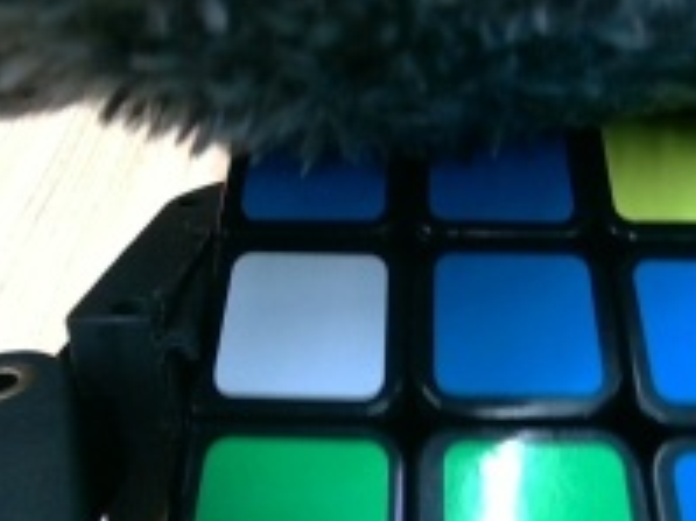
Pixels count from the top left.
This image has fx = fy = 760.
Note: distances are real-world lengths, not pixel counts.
- the spot at (585, 204) to the spot at (145, 274) dist: 4.7 centimetres
- lens-to-spot at (145, 274) distance: 8.1 centimetres
- the spot at (334, 414) camera depth: 6.8 centimetres
- range to the spot at (648, 291): 7.3 centimetres
- the spot at (585, 148) depth from viewpoint: 8.3 centimetres
- straight-line distance the spot at (648, 291) to the spot at (543, 330): 1.2 centimetres
